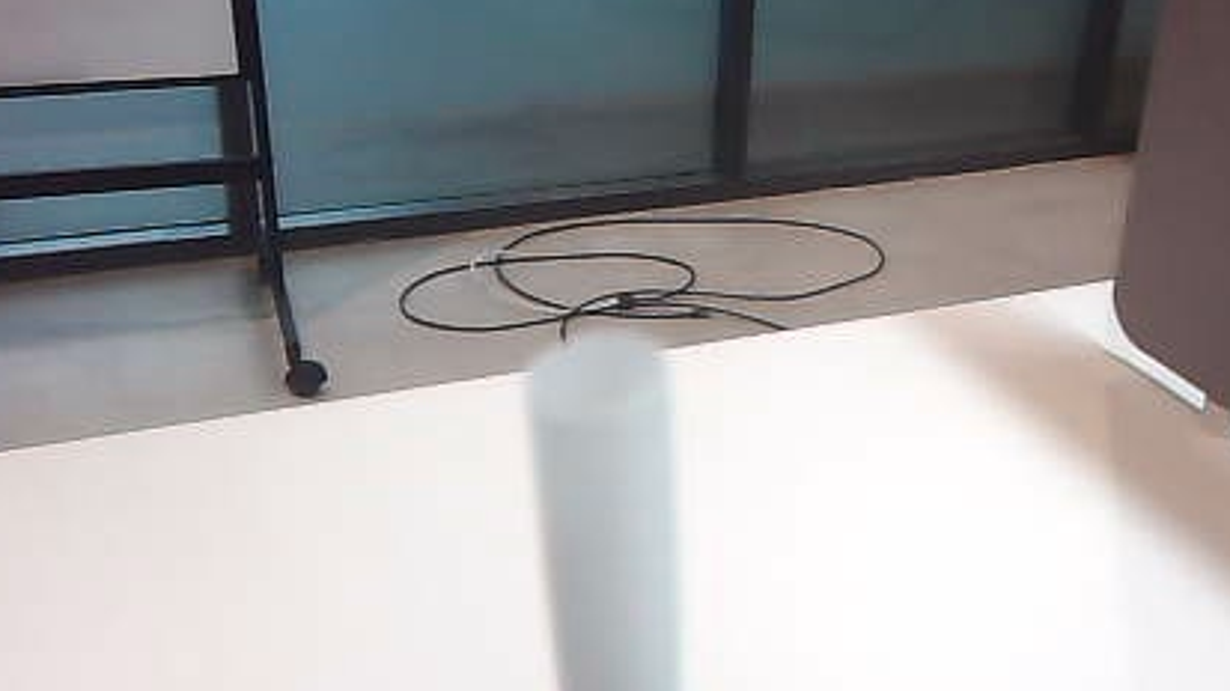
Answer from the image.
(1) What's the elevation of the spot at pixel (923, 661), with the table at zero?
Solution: Its height is 0 millimetres.
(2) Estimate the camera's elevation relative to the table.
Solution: It's 403 millimetres up.
